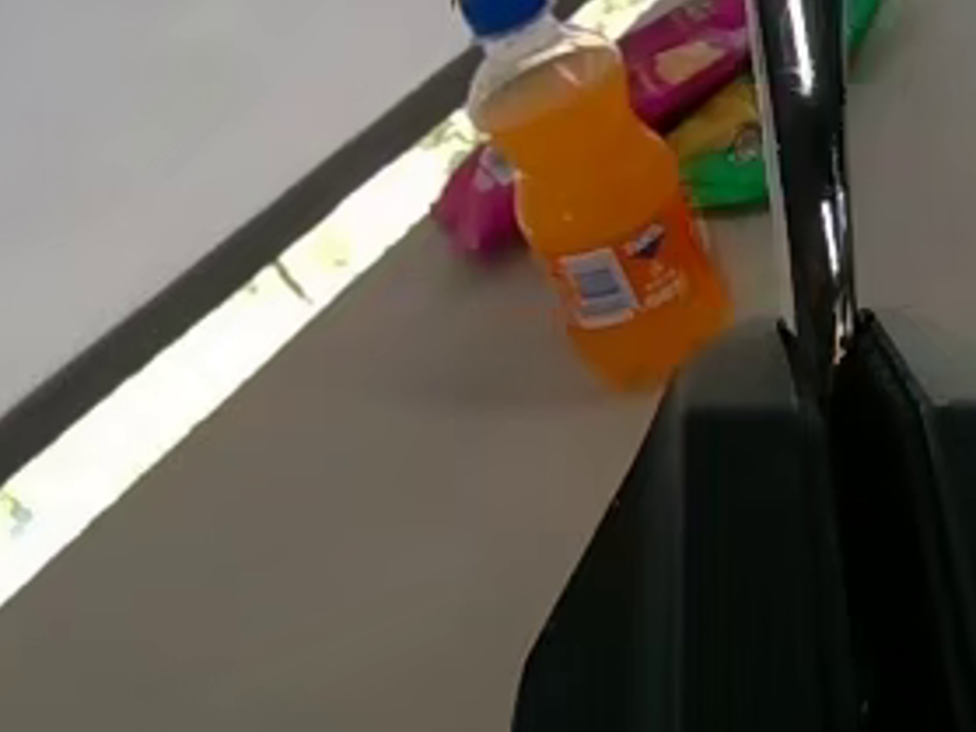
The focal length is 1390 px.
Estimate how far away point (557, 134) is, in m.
0.500
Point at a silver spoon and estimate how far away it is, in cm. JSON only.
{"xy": [785, 78], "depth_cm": 9.7}
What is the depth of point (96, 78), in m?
0.787
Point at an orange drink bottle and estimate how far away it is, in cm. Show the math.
Position in the image: (599, 201)
Edge pixels: (523, 229), (677, 161)
Span in the image = sqrt((677 - 523)^2 + (229 - 161)^2) = 168 px
Physical span ≈ 6.3 cm
Distance from the camera = focal length * physical span / span in the image = 1390 * 6.3 / 168 = 52.1 cm
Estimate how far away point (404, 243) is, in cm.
77.9
